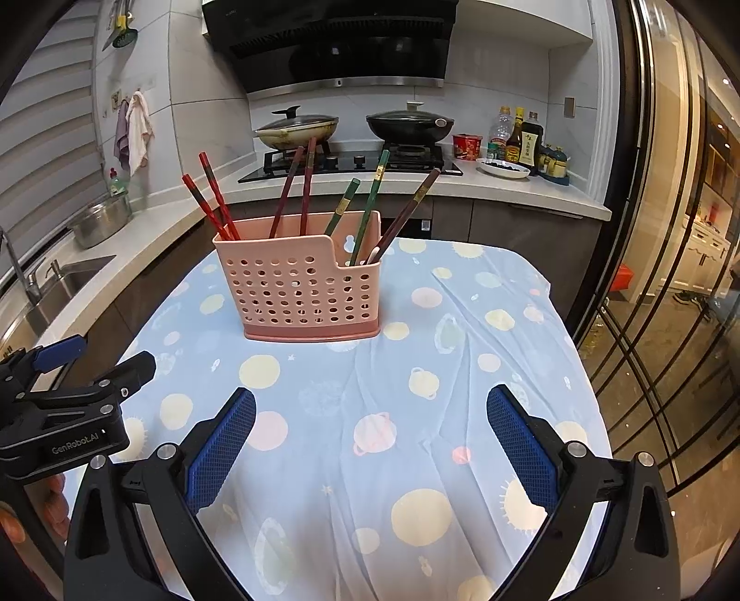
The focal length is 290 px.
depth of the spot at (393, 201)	78.0 cm
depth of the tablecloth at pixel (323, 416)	27.7 cm
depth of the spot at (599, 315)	85.5 cm
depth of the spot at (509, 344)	34.8 cm
